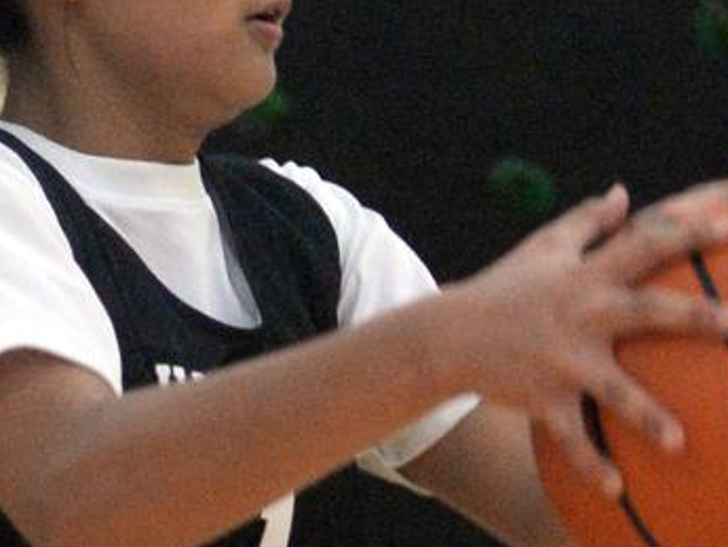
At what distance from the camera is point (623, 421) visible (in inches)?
139

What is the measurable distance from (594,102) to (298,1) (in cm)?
58

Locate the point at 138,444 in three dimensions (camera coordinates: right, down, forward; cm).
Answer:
(-14, 10, 335)

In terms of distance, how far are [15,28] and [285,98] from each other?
5714 mm

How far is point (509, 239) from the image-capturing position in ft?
33.2

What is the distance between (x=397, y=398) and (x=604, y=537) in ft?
1.84

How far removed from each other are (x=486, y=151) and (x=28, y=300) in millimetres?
6498

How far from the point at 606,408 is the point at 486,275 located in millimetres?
283

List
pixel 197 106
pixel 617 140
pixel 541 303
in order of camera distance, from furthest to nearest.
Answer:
pixel 617 140, pixel 197 106, pixel 541 303

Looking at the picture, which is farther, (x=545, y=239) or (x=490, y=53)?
(x=490, y=53)

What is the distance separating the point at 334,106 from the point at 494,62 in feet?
1.00

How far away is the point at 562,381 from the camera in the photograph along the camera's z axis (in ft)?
10.2

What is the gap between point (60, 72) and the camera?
427 centimetres

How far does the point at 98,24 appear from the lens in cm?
421

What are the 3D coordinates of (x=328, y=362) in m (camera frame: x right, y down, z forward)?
(-0.02, 0.05, 3.24)

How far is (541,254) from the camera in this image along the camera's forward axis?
3181mm

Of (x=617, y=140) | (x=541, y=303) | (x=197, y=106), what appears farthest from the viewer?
(x=617, y=140)

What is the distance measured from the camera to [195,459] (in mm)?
3323

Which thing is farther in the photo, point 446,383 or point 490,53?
point 490,53

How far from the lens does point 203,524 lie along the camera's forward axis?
3373 millimetres

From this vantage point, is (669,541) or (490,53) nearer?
(669,541)

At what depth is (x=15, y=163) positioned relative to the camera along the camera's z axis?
393 centimetres

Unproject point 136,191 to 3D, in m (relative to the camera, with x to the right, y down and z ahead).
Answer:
(-0.17, -0.06, 4.18)
